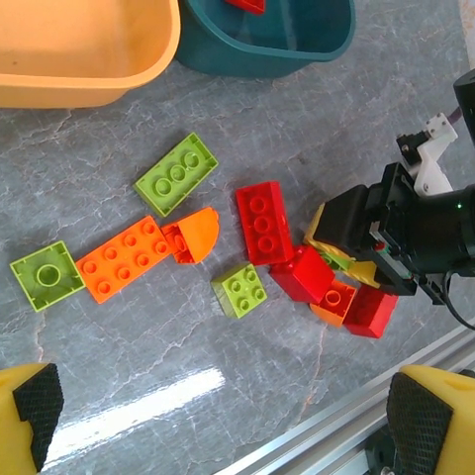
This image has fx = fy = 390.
<question>Suppose the orange brick at (113, 266) moved straight down the image without any sideways drift. Would it end up in the left half of the frame?</question>
<answer>yes</answer>
<question>Which side should I shove the orange brick at (113, 266) from, right or left, so it slides out of the frame across the closer side edge?</question>
<answer>right</answer>
